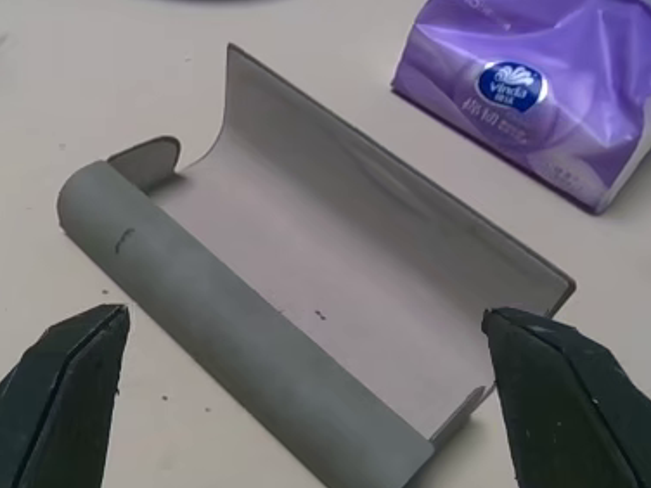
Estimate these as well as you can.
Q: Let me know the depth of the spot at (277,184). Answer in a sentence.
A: It's roughly 10.7 inches from the lens.
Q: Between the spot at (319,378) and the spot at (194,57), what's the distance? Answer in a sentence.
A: I get 8.0 inches.
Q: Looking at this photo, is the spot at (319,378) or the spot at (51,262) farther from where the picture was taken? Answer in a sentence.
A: I think the spot at (51,262).
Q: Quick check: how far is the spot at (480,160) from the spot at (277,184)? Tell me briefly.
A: Around 4.3 inches.
